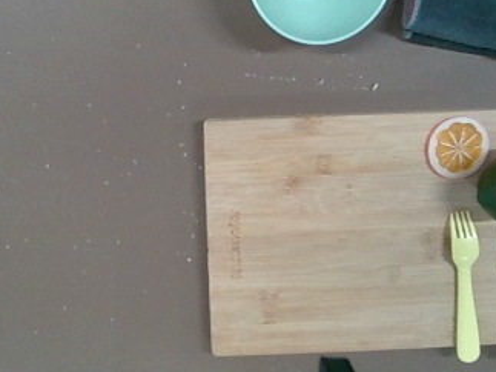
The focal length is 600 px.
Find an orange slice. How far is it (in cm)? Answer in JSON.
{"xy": [458, 145], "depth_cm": 53.7}
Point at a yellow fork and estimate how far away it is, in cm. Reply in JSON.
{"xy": [466, 251], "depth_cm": 55.2}
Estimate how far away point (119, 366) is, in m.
0.607
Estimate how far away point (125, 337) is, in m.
0.600
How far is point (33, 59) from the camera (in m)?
0.542
